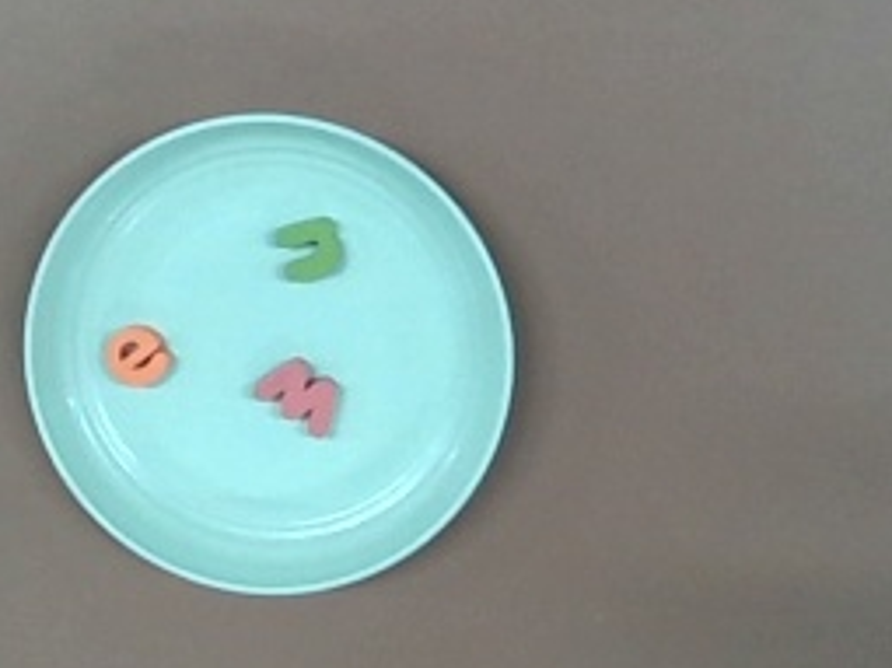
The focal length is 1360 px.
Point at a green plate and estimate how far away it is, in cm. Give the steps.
Position in the image: (257, 508)
Endpoints: (96, 180), (442, 526)
Size in the image = √((442 - 96)² + (526 - 180)²) = 489 px
Physical size ≈ 20.0 cm
Distance = focal length × physical size / size in the image = 1360 × 20.0 / 489 = 55.6 cm
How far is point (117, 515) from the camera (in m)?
0.572
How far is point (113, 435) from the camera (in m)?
0.575
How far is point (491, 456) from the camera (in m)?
0.574
